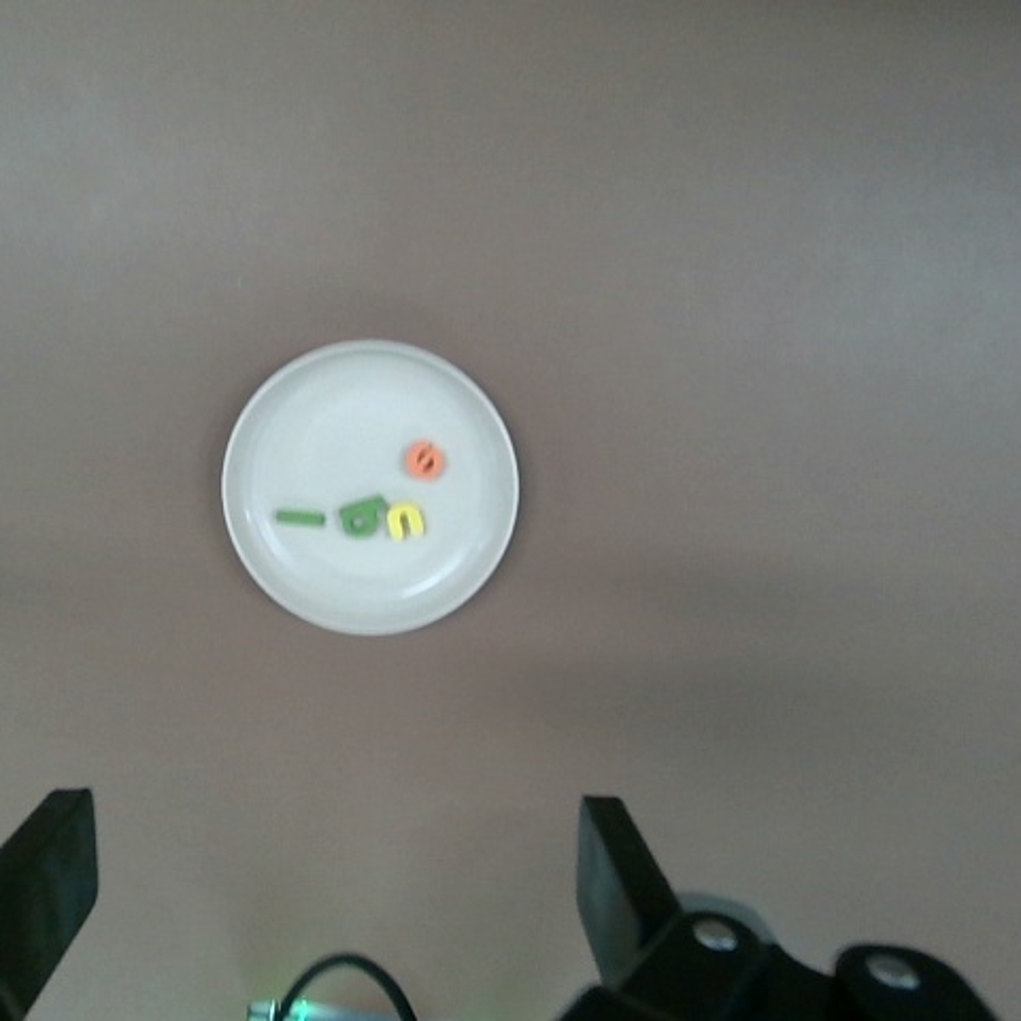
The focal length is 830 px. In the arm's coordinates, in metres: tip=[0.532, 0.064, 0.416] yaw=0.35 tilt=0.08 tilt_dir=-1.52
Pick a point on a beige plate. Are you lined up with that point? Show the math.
Beige plate: at (332, 426)
Spot straight below the gripper: (390, 487)
Error right in the picture ≈ -0.040 m
Error up in the picture ≈ 0.043 m
Picture right, in the arm's axes = (cos(yaw), sin(yaw)) = (cos(0.35), sin(0.35)) = (0.939, 0.343)
Picture up, in the arm's axes = (-sin(yaw), cos(yaw)) = (-0.343, 0.939)
Move = error right · picture right + error up · picture up = -0.040 · (0.939, 0.343) + 0.043 · (-0.343, 0.939) = (-0.052, 0.027) m
New position = tip + move = (0.532, 0.064) + (-0.052, 0.027) = (0.480, 0.091) m
Distance to move = √((-0.052)² + 0.027²) = 0.059 m
Lined up (within 0.02 m)? 0.059 ≥ 0.02, so no
